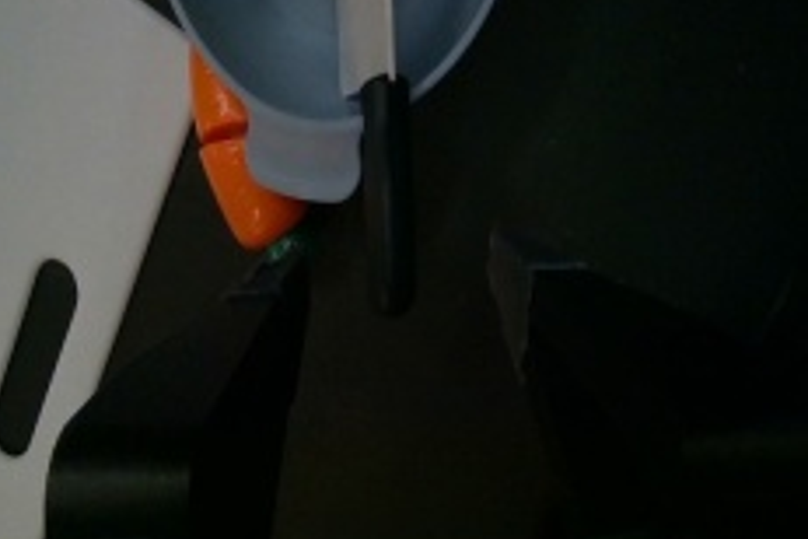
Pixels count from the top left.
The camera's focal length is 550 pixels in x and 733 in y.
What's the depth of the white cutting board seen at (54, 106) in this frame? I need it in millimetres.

Approximately 239 millimetres

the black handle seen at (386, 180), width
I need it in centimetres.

Approximately 1.3 centimetres

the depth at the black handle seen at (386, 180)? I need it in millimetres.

Approximately 160 millimetres

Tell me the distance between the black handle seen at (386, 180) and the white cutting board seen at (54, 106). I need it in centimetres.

Approximately 16.6 centimetres

